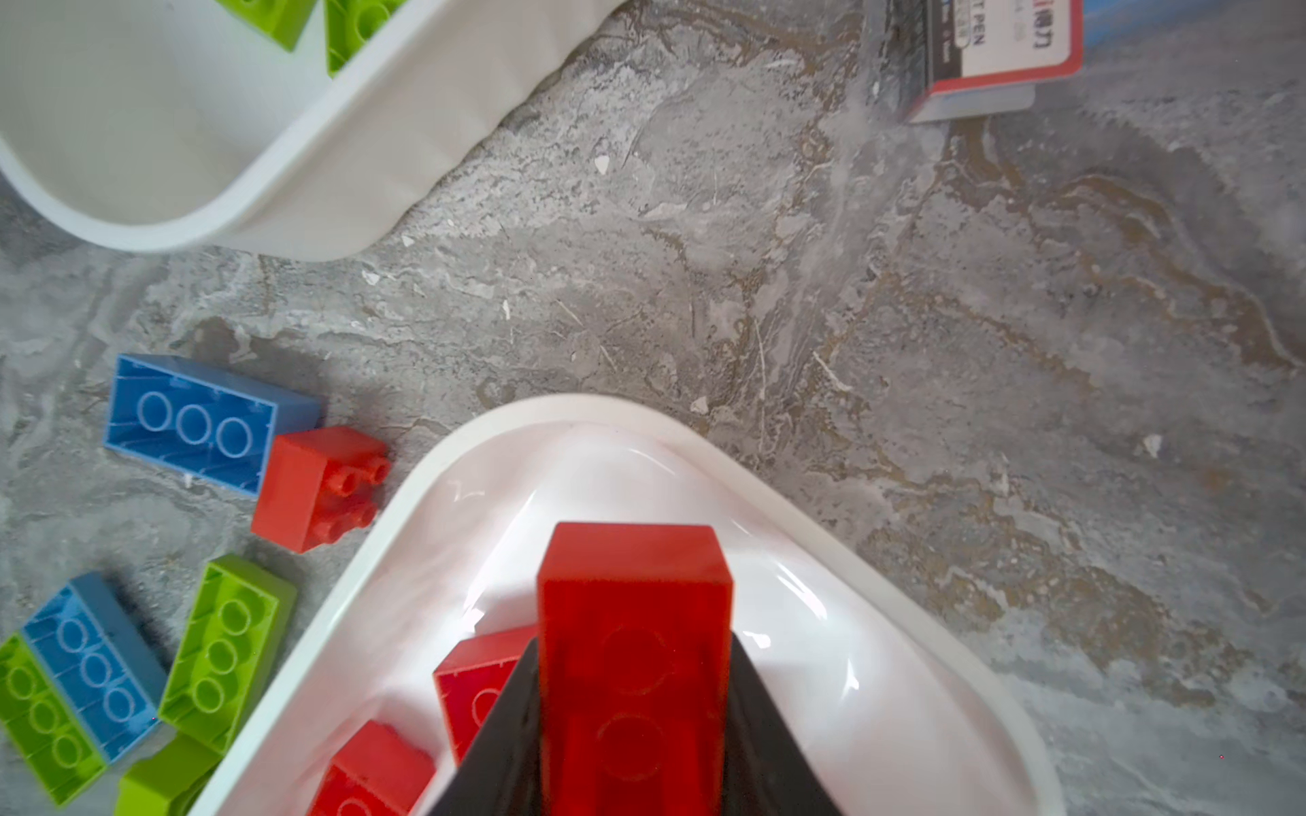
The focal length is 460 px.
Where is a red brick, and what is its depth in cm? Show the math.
Pixel: (637, 636)
Opposite edges: (539, 669), (729, 669)
Size in pixels = 729 − 539 = 190 px
True size ≈ 3.1 cm
Depth = focal length × true size ÷ size in pixels = 460 × 3.1 ÷ 190 = 7.5 cm
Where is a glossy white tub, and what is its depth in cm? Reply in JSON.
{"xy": [565, 409], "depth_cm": 9.8}
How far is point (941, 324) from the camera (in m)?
0.150
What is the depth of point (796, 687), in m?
0.155
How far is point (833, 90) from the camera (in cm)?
15.0
